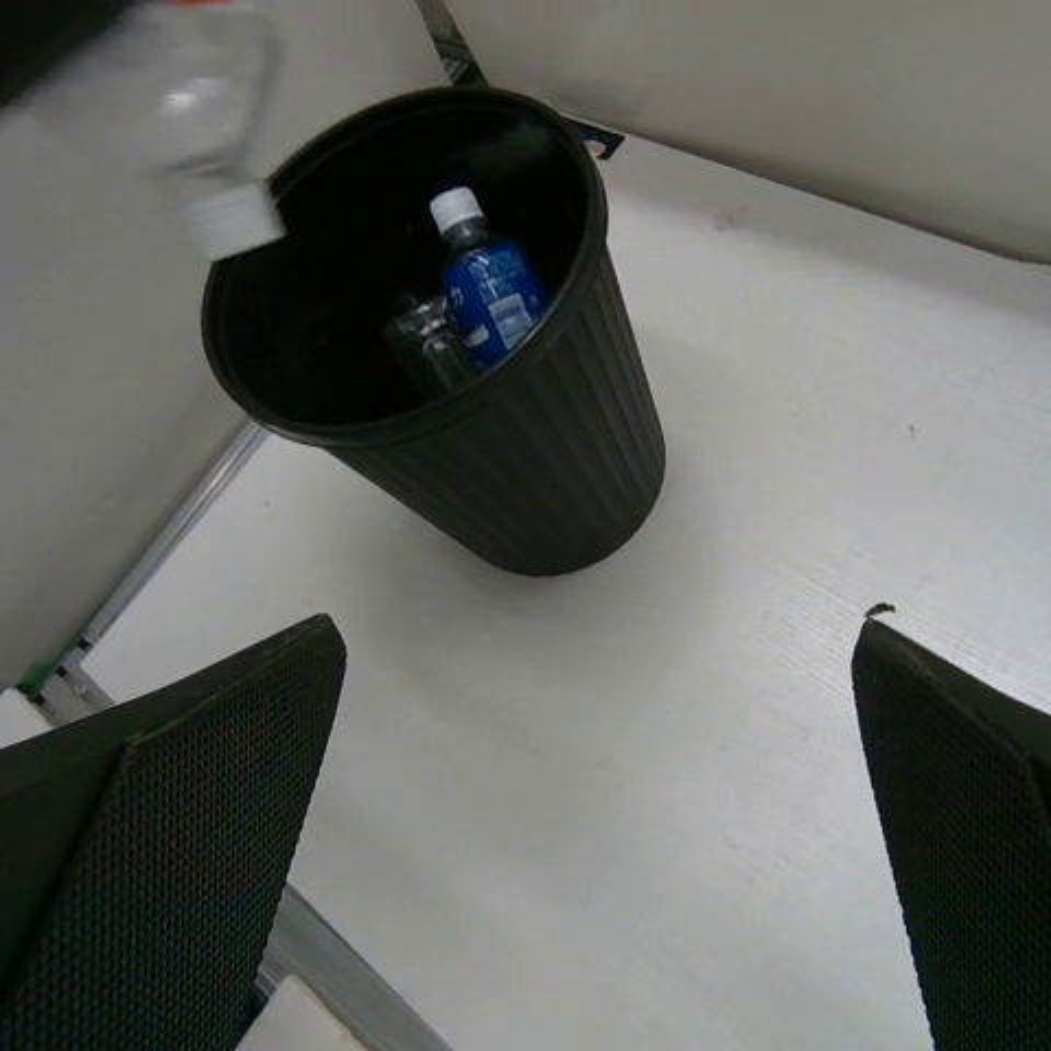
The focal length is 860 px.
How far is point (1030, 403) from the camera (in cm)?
62.2
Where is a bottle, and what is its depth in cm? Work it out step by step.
Position in the image: (495, 296)
Edge pixels: (446, 289), (524, 254)
Size in the image = √((524 − 446)² + (289 − 254)²) = 85 px
Physical size ≈ 5.5 cm
Depth = focal length × physical size ÷ size in the image = 860 × 5.5 ÷ 85 = 55.6 cm
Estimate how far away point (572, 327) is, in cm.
44.3
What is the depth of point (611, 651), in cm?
62.9
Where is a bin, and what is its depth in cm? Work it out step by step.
Position in the image: (535, 465)
Edge pixels: (271, 186), (658, 419)
Size in the image = √((658 − 271)² + (419 − 186)²) = 452 px
Physical size ≈ 28.6 cm
Depth = focal length × physical size ÷ size in the image = 860 × 28.6 ÷ 452 = 54.4 cm
